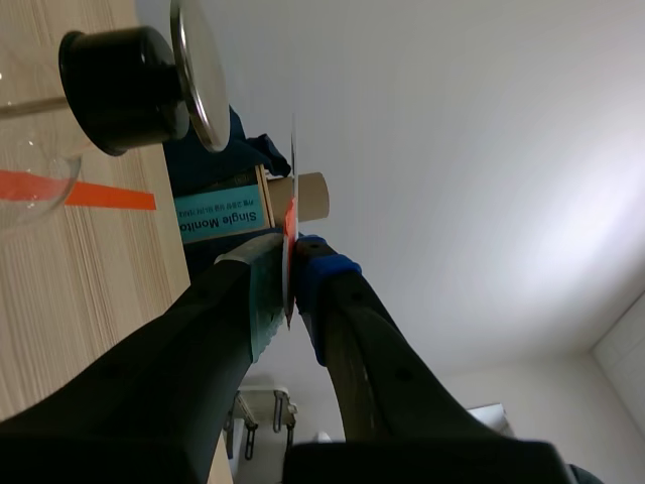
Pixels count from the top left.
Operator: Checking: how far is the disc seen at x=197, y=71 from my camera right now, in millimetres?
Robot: The depth is 120 millimetres.
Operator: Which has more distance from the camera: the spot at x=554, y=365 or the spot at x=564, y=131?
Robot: The spot at x=554, y=365 sits farther back.
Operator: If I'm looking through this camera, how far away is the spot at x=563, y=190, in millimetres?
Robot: 1307 millimetres from the camera.
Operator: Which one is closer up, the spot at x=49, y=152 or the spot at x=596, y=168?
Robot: Should be the spot at x=49, y=152.
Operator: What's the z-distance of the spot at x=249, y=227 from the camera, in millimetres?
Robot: I'd say 599 millimetres.
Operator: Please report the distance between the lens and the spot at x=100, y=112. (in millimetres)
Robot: I'd estimate 115 millimetres.
